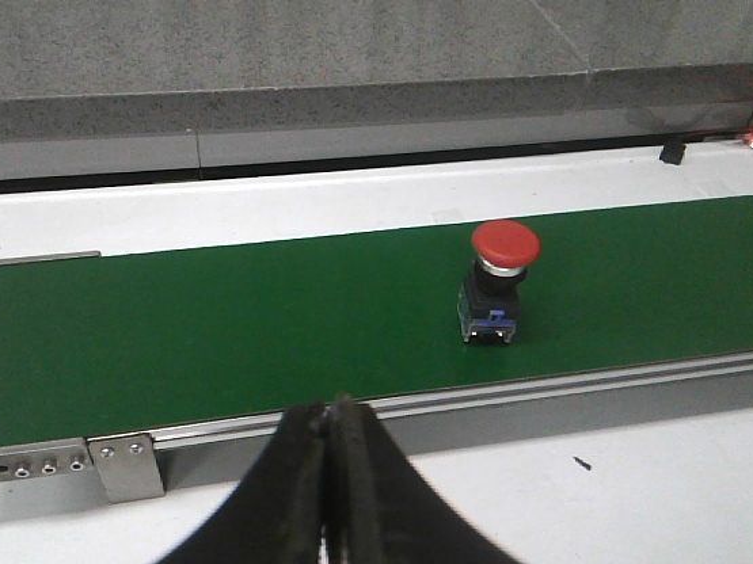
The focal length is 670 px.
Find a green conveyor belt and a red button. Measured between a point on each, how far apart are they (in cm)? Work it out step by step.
Green conveyor belt: pixel (91, 346), depth: about 41.6 cm
Red button: pixel (505, 243), depth: about 39.7 cm
Difference across the image: about 25.9 cm
Depth difference = 41.6 - 39.7 = 1.9 cm
Straight-line distance = sqrt(difference across the image^2 + depth difference^2) = sqrt(25.9^2 + 1.9^2) = 26.0 cm
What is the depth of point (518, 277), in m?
0.398
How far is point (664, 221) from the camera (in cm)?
52.1
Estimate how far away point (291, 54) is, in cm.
62.6
